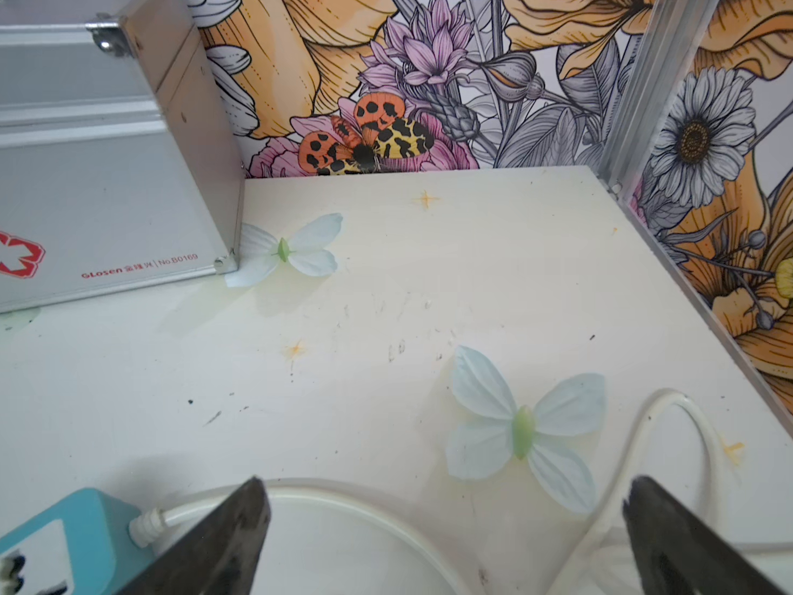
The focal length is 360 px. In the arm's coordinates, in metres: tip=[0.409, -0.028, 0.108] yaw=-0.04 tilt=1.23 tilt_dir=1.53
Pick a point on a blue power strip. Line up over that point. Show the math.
Blue power strip: pixel (73, 553)
Where the gripper would land: (442, 569)
Gap right in the picture: about -0.153 m
Gap up in the picture: about -0.002 m
Picture right, in the arm's axes = (cos(yaw), sin(yaw)) = (cos(-0.04), sin(-0.04)) = (0.999, -0.040)
Picture up, in the arm's axes = (-sin(yaw), cos(yaw)) = (0.040, 0.999)
Move = gap right * picture right + gap up * picture up = -0.153 * (0.999, -0.040) + (-0.002) * (0.040, 0.999) = (-0.153, 0.004) m
New position = tip + move = (0.409, -0.028) + (-0.153, 0.004) = (0.256, -0.024) m
Length of the move = sqrt((-0.153)^2 + 0.004^2) = 0.153 m
Already lined up (within 0.02 m)? 0.153 >= 0.02, so no
